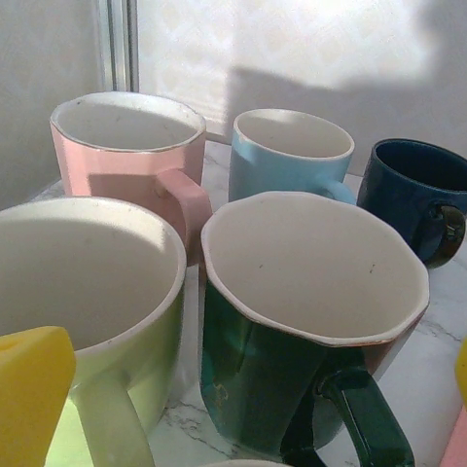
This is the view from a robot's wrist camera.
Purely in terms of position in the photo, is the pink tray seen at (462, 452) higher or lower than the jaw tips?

lower

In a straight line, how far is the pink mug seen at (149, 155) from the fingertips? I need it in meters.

0.126 m

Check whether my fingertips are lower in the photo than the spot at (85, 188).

yes

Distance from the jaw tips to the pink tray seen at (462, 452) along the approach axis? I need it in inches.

1.9 in

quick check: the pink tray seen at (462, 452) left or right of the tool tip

right

